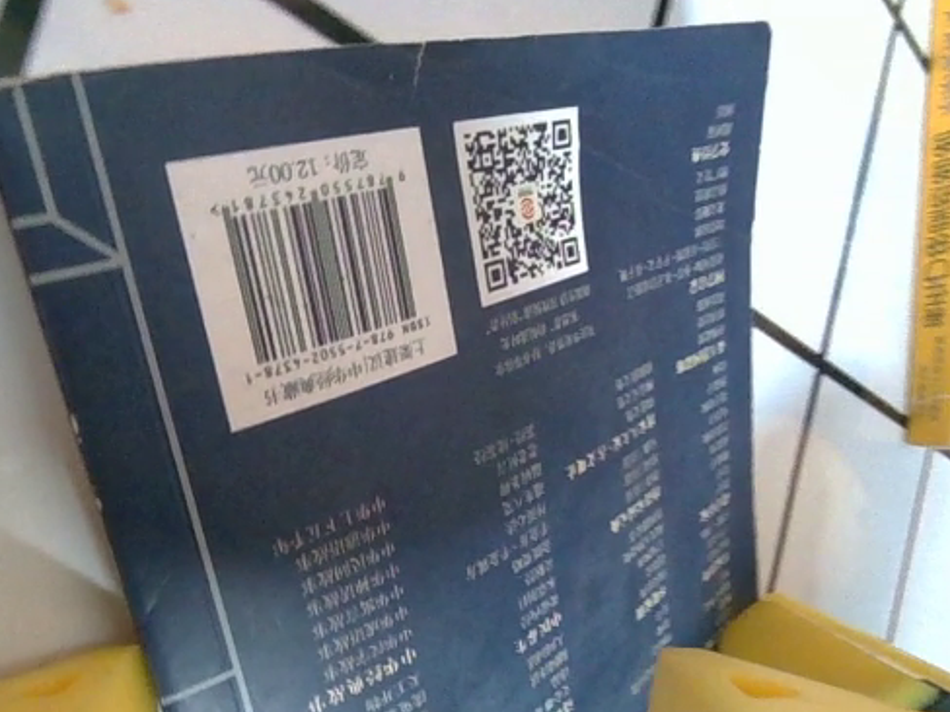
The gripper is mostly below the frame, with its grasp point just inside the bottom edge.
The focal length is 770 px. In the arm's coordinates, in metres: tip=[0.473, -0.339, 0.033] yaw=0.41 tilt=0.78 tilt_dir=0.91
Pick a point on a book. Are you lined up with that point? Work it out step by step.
Book: pixel (415, 417)
Where the gripper would land if lowered vertically: (369, 664)
Error right in the image ≈ 0.007 m
Error up in the image ≈ 0.032 m
Image right, in the arm's axes = (cos(yaw), sin(yaw)) = (cos(0.41), sin(0.41)) = (0.917, 0.399)
Image up, in the arm's axes = (-sin(yaw), cos(yaw)) = (-0.399, 0.917)
Move = error right * image right + error up * image up = 0.007 * (0.917, 0.399) + 0.032 * (-0.399, 0.917) = (-0.006, 0.032) m
Target = tip + move = (0.473, -0.339) + (-0.006, 0.032) = (0.467, -0.307) m
Distance to move = sqrt((-0.006)^2 + 0.032^2) = 0.033 m
Lined up (within 0.02 m)? 0.033 >= 0.02, so no
